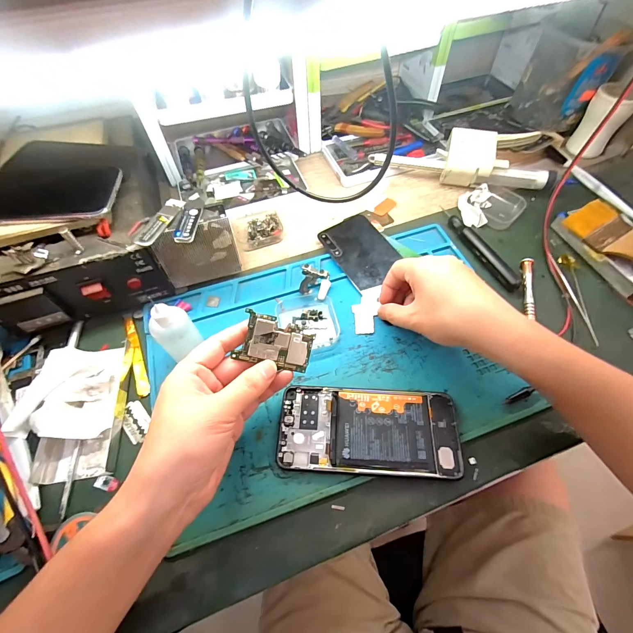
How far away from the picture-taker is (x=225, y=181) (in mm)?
494

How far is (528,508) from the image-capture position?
47.3 centimetres

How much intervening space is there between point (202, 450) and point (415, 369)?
21.4cm

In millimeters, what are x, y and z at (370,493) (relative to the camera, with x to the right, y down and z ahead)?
(46, 150, 277)

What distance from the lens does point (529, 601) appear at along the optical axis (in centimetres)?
40.9

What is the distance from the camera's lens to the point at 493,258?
1.281 ft

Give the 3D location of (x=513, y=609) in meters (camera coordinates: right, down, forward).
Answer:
(0.246, 0.365, 0.409)

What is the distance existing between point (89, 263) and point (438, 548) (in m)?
0.616

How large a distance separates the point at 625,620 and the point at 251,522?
1139 millimetres

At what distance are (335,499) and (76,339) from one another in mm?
318

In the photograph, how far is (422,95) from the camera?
1.734 feet

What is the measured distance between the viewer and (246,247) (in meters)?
0.427

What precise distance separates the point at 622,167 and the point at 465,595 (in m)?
0.645

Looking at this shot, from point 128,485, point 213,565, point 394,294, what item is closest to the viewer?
point 128,485

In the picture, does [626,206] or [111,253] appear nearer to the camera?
[111,253]

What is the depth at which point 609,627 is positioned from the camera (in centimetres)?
81.5

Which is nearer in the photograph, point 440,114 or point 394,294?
point 394,294

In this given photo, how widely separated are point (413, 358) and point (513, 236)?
0.233 meters

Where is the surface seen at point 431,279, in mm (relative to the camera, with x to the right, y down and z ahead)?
(98, -32, 278)

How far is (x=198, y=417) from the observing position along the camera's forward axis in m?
0.214

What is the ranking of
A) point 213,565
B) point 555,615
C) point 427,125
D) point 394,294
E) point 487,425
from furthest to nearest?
point 427,125 → point 555,615 → point 394,294 → point 487,425 → point 213,565

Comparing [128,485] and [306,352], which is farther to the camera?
[306,352]

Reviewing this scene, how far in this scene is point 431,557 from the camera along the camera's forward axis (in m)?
0.519
